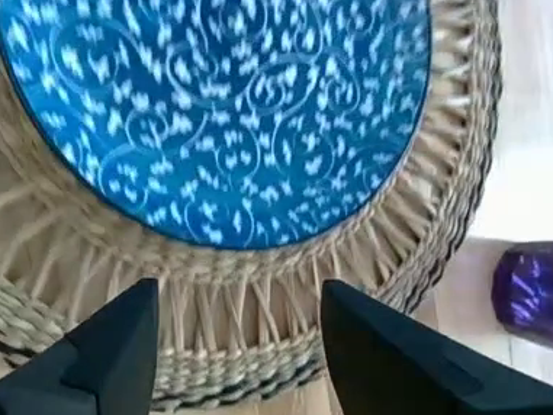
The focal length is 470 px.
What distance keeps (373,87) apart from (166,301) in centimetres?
15.3

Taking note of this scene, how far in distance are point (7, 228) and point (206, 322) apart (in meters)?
0.102

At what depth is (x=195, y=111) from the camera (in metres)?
0.209

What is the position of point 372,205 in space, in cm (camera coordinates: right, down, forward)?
(5.3, -0.1, 27.7)

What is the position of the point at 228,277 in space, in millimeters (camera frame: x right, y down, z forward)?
(-24, 35, 233)

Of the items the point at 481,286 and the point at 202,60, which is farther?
the point at 481,286

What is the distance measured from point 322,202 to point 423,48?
0.332 feet

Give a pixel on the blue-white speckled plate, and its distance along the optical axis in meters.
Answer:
(206, 92), 0.212 meters

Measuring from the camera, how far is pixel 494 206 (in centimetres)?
33.2

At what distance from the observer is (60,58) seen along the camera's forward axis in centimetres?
17.3

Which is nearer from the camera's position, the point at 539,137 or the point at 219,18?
the point at 219,18

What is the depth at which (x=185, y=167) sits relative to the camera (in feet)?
0.671

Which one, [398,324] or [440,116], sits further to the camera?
[440,116]

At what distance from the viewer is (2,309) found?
0.586ft

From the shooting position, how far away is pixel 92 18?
7.22 inches

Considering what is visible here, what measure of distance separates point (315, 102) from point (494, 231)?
16.6 centimetres

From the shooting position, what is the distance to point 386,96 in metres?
0.259

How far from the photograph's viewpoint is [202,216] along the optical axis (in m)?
0.203
